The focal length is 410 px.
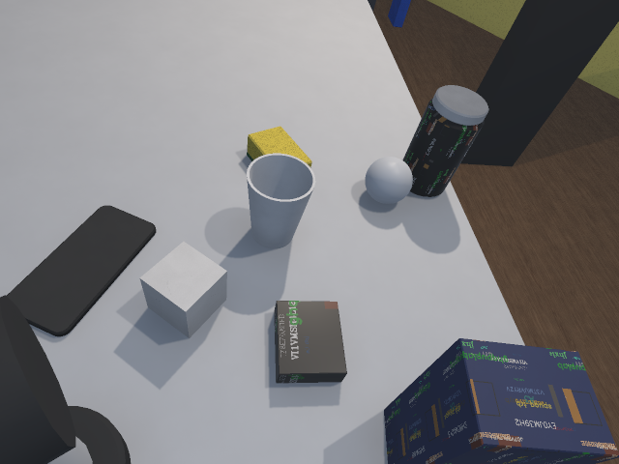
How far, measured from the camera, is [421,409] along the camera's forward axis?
12.75 inches

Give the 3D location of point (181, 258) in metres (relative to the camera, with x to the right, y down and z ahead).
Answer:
(-0.130, 0.027, 0.412)

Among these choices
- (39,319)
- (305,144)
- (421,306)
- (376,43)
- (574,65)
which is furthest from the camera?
(574,65)

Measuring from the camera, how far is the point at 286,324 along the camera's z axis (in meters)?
0.422

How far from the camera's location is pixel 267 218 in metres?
0.459

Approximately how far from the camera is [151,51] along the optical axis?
74.5 centimetres

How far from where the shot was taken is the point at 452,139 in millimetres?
532

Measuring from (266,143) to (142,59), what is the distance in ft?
1.088

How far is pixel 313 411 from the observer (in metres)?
0.397

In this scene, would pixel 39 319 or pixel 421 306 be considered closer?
pixel 39 319

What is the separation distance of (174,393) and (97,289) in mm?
140

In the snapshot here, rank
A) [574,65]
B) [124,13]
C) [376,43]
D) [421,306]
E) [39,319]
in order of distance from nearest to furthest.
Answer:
[39,319]
[421,306]
[124,13]
[376,43]
[574,65]

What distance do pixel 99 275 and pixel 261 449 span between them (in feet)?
0.809

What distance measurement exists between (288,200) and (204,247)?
0.134m

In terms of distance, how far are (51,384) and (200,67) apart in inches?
25.68

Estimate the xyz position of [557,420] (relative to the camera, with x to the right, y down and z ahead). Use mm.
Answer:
(154, 118, 254)

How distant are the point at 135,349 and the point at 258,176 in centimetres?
22.7

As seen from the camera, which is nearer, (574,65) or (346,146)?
(346,146)

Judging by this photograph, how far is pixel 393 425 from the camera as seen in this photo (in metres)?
0.378

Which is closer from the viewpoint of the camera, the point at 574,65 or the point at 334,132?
the point at 334,132

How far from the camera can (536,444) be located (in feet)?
0.795

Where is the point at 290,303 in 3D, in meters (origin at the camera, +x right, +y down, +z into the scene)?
(-0.020, 0.076, 0.438)

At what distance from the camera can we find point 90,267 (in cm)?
44.4
